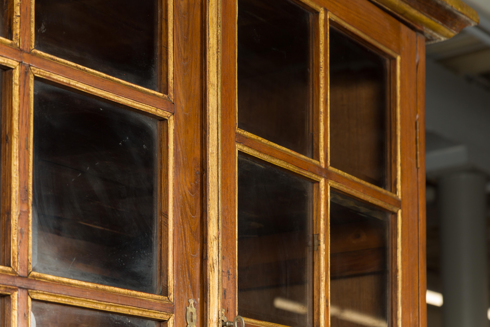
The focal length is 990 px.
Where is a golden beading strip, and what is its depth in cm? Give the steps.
Pixel: (99, 305)
Edges: (29, 293), (171, 316)
Apparent span = √((171 - 29)² + (316 - 293)²) = 144 px
True span ≈ 15.8 cm
Distance = focal length × true span / apparent span = 990 × 15.8 / 144 = 108.6 cm
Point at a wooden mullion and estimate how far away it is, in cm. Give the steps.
Pixel: (321, 171)
Edges: (235, 136), (400, 204)
Apparent span = √((400 - 235)² + (204 - 136)²) = 178 px
True span ≈ 25.7 cm
Distance = focal length × true span / apparent span = 990 × 25.7 / 178 = 142.9 cm
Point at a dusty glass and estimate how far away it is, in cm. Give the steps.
Pixel: (94, 190)
Edges: (76, 93), (111, 285)
Apparent span = √((111 - 76)² + (285 - 93)²) = 195 px
True span ≈ 22.2 cm
Distance = focal length × true span / apparent span = 990 × 22.2 / 195 = 112.7 cm
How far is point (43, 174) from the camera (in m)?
1.08
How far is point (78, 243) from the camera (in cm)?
110.2
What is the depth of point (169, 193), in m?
1.20
